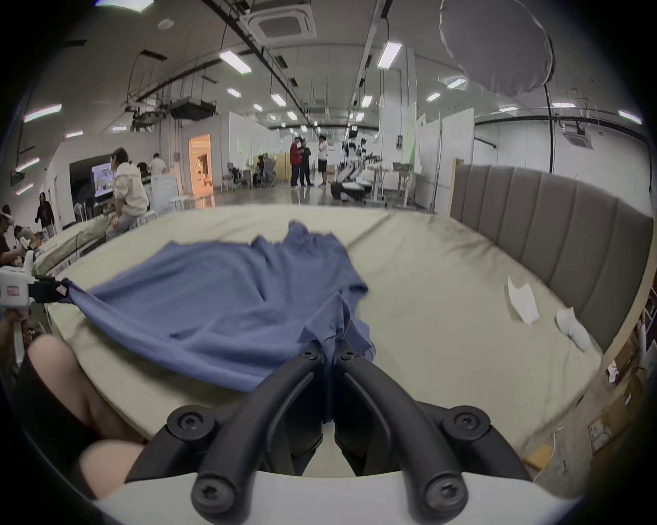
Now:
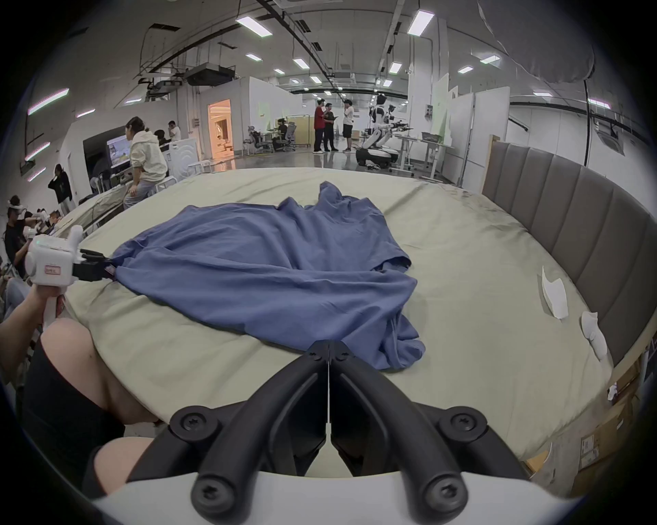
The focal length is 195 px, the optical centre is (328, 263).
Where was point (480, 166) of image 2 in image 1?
[448, 190]
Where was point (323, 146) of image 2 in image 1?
[299, 181]
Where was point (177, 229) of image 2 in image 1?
[158, 265]
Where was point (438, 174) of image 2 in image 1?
[410, 201]
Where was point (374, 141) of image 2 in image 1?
[348, 174]
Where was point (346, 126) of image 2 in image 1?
[321, 161]
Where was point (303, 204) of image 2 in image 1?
[273, 241]
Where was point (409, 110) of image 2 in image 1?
[380, 142]
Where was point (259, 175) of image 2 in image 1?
[235, 213]
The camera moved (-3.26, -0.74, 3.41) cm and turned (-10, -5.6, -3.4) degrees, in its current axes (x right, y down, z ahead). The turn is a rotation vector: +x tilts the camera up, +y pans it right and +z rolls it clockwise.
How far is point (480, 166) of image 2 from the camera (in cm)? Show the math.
Same point in image 1: (448, 190)
Lens distortion: too large to triangulate
Depth ≈ 202.3 cm
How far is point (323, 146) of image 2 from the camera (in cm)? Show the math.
Same point in image 1: (299, 181)
Lens distortion: too large to triangulate
Depth ≈ 559.6 cm
